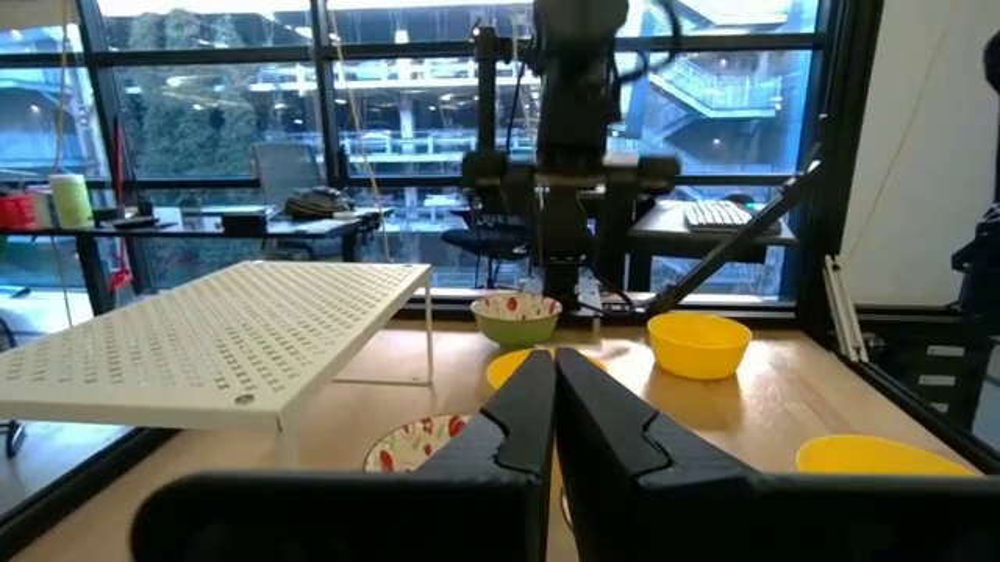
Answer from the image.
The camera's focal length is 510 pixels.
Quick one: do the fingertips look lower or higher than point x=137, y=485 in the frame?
higher
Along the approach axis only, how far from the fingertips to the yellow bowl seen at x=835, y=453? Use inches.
8.5 in
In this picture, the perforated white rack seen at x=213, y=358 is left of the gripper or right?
left
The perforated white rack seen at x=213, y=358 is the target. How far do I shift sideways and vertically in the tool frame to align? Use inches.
left: 7.5 in, then down: 3.6 in
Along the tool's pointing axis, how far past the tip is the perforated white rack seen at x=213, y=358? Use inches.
7.0 in
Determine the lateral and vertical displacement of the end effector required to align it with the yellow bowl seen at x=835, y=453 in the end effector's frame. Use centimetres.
right: 23.9 cm, then down: 19.3 cm
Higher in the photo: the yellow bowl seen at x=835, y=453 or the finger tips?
the finger tips
